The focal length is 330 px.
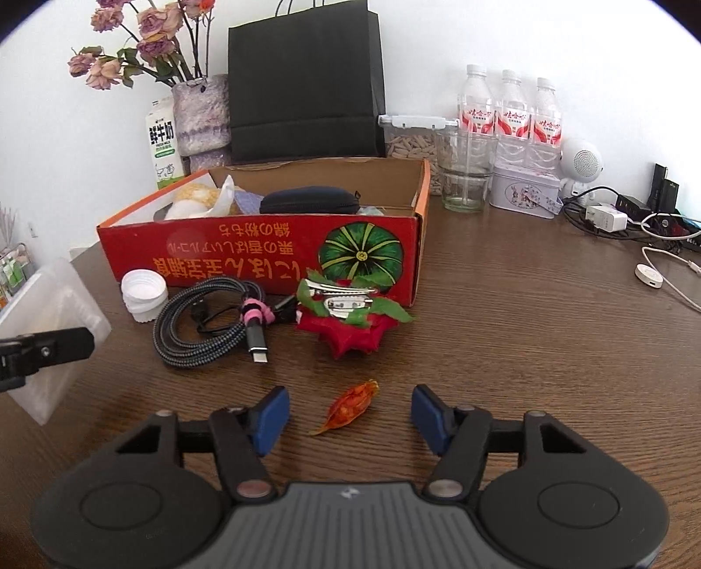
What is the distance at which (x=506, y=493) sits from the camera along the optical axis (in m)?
0.05

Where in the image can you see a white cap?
(143, 293)

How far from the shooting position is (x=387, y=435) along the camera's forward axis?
15.4cm

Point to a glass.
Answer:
(465, 179)

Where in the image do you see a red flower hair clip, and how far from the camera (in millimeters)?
(351, 320), 181 millimeters

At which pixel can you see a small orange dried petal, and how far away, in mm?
[351,405], 155 mm

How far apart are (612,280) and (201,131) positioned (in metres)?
0.65

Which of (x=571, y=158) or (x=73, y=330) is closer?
(x=73, y=330)

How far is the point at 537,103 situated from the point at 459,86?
138 mm

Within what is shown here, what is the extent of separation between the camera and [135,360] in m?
0.20

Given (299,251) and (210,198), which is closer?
(299,251)

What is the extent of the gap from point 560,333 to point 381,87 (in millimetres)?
464

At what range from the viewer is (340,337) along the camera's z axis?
0.18m

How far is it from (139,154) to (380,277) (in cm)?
80.9

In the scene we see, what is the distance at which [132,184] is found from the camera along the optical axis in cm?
69.8

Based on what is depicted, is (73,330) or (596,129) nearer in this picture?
(73,330)

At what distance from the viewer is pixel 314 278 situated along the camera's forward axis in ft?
0.66

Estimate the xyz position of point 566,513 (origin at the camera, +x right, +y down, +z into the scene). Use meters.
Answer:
(0.039, 0.036, 0.041)

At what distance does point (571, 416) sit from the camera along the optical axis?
150mm

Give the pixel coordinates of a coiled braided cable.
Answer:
(202, 324)

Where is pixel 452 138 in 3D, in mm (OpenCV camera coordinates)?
(142, -252, 395)

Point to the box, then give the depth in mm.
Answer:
(263, 254), 234 mm

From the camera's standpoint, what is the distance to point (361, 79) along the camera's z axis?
1.237ft
